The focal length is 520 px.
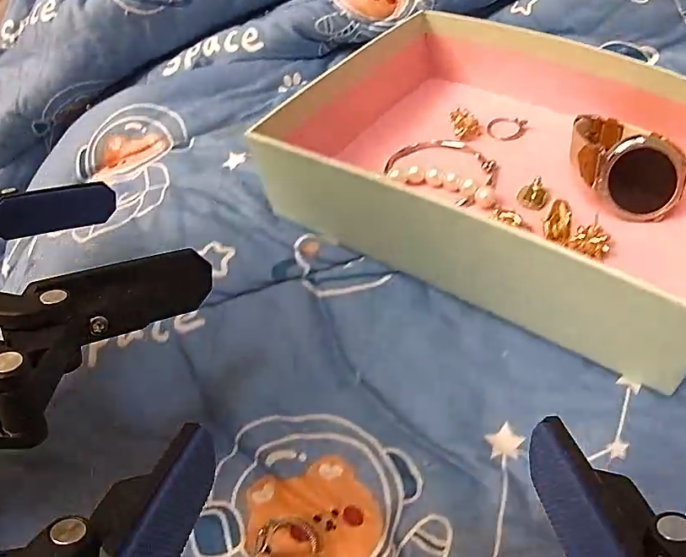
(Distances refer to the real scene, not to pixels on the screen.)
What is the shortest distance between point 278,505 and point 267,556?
1.8cm

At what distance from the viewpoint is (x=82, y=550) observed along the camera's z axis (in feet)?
0.219

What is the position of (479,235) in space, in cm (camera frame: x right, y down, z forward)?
(4.5, -1.4, 16.8)

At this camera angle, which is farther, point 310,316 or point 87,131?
point 87,131

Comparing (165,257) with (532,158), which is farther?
(532,158)

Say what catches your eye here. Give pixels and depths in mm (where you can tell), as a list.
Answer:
- pearl bracelet [451, 176]
- pale green box [460, 261]: 184 mm
- loose ring [283, 543]
- gold watch [629, 172]: 197 mm

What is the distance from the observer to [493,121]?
273 mm

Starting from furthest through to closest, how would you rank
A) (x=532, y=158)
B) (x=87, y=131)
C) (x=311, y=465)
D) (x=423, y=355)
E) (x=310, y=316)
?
(x=87, y=131), (x=532, y=158), (x=310, y=316), (x=423, y=355), (x=311, y=465)

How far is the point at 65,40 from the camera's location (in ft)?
0.972

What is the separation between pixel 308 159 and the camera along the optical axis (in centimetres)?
20.1

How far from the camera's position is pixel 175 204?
25.9cm

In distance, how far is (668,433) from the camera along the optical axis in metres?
0.147

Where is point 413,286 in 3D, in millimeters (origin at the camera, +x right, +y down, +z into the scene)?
(29, 3, 209)

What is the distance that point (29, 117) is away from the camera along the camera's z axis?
0.316m

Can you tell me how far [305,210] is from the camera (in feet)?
0.755

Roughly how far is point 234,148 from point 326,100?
64mm

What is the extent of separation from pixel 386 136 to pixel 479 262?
12.9 cm

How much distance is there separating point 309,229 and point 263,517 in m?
0.132
